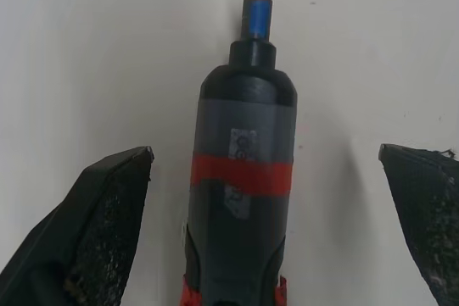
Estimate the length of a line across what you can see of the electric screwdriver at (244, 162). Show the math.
True span ≈ 2.9 cm
Opposite edges: (193, 159), (292, 165)
Span in the image = sqrt((292 - 193)^2 + (165 - 159)^2) = 99 px
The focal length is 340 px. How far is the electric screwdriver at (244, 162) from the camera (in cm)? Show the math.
Distance from the camera = focal length * true span / span in the image = 340 * 2.9 / 99 = 10.0 cm
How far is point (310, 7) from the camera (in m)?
0.12
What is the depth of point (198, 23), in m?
0.12
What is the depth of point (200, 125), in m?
0.10
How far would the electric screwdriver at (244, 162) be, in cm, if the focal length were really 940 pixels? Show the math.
Distance from the camera = focal length * true span / span in the image = 940 * 2.9 / 99 = 27.5 cm
